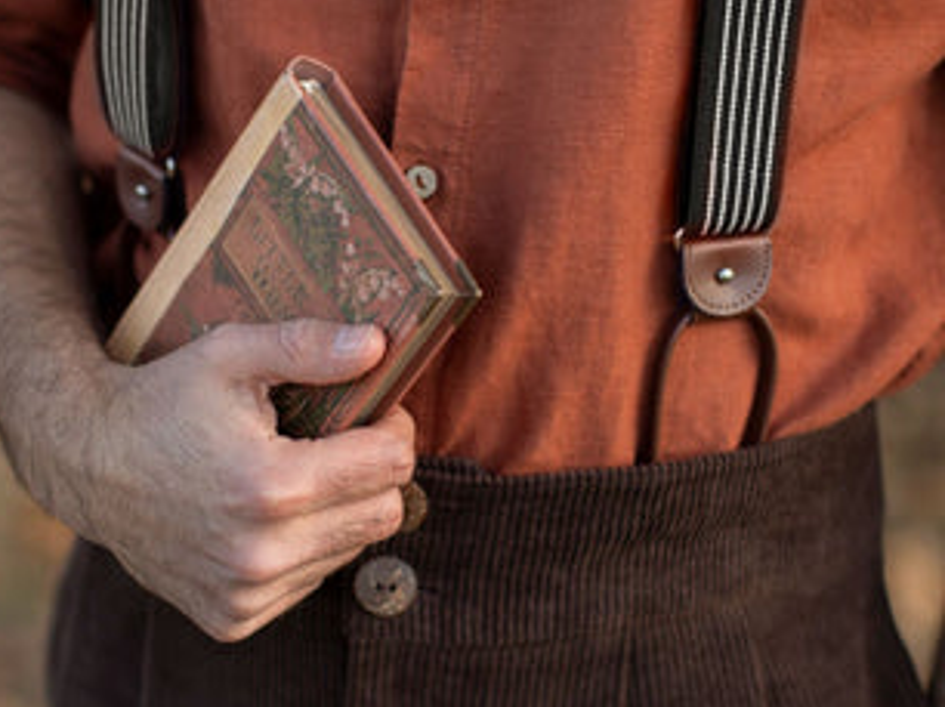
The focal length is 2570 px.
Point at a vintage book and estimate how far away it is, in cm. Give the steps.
Location: (307, 251)
Opposite edges: (251, 118), (381, 412)
Apparent span = sqrt((381 - 251)**2 + (412 - 118)**2) = 321 px
True span ~ 11.8 cm
Distance = focal length * true span / apparent span = 2570 * 11.8 / 321 = 94.5 cm
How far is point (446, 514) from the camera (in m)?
1.00
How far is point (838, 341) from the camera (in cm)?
102.2
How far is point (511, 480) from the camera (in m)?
0.99
